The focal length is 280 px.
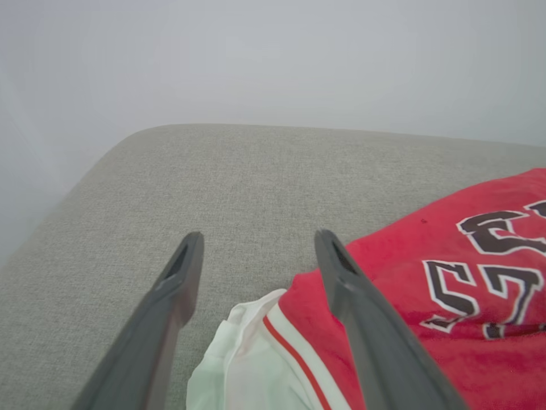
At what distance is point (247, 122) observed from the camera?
59.4 cm

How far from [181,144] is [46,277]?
0.754 feet

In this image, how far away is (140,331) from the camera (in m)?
0.063

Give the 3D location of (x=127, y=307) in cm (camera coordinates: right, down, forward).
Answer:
(-10.8, 7.6, 20.5)

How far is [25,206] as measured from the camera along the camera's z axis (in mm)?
655

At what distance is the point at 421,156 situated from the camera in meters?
0.342

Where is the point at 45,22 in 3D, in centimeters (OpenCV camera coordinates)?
(-41.9, -33.6, 47.0)

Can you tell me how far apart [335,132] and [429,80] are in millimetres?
269

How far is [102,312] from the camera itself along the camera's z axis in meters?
0.202

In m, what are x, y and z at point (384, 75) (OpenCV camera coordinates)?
(0.205, -0.240, 0.517)

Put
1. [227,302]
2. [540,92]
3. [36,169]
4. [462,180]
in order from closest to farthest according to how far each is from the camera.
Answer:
[227,302] < [462,180] < [540,92] < [36,169]

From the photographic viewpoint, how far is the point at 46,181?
2.294 feet

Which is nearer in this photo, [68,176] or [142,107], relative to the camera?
[142,107]

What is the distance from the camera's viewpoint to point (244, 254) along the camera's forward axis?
9.33 inches

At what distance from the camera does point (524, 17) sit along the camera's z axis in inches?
17.42

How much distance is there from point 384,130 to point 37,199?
85.9 centimetres

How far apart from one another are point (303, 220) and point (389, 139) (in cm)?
19.6

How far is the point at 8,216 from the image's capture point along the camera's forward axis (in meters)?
0.614

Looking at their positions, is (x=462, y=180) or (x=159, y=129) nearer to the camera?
(x=462, y=180)

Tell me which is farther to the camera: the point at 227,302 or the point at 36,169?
the point at 36,169

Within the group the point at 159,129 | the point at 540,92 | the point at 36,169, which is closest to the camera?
the point at 159,129

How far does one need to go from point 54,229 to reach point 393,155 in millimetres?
383

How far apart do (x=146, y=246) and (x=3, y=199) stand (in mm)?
617
